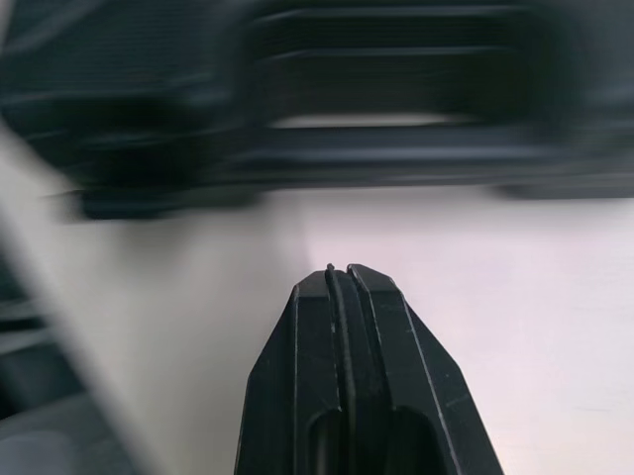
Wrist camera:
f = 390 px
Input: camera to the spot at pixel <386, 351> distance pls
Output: 62 millimeters.
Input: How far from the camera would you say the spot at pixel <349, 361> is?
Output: 61 millimeters.
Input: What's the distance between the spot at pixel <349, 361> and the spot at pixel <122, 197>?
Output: 94 millimeters.
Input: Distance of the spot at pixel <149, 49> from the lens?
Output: 92 millimeters.
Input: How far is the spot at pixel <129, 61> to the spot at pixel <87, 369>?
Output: 105 millimeters.
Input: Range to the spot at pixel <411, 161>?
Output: 120 millimeters.
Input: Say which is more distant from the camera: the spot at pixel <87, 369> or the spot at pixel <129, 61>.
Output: The spot at pixel <87, 369>.
